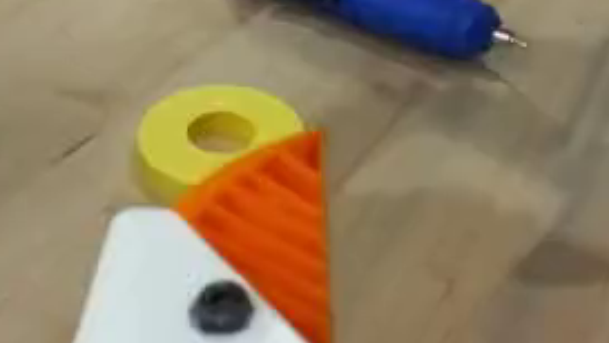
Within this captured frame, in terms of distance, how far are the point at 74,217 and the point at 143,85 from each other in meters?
0.116

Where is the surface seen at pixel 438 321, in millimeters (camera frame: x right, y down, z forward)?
(59, 66, 363)

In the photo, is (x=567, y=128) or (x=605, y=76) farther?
(x=605, y=76)

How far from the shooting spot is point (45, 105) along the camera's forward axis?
1.541ft

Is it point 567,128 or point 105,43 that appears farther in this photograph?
point 105,43

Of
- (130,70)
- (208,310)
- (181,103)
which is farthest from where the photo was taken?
(130,70)

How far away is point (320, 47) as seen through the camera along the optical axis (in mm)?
534

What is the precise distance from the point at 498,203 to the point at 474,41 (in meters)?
0.130

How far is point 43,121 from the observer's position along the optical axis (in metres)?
0.459

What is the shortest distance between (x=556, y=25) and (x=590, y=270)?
0.240 meters

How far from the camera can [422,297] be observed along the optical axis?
0.374m

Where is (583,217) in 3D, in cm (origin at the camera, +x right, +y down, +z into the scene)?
(14.4, 2.3, 41.9)

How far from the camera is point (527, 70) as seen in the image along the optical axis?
0.524m

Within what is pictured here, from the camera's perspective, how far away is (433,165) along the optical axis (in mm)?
445

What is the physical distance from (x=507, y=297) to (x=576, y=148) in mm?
130

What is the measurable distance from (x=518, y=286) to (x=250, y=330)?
0.280 m

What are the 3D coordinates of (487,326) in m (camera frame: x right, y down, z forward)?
(0.081, 0.068, 0.362)

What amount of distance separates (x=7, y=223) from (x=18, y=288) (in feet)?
0.141

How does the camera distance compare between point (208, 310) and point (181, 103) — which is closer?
point (208, 310)

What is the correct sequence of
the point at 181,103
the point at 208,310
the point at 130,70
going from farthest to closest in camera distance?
the point at 130,70 > the point at 181,103 > the point at 208,310

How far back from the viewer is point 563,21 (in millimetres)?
577

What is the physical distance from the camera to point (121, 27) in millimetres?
542

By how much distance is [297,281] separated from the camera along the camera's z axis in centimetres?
14.3
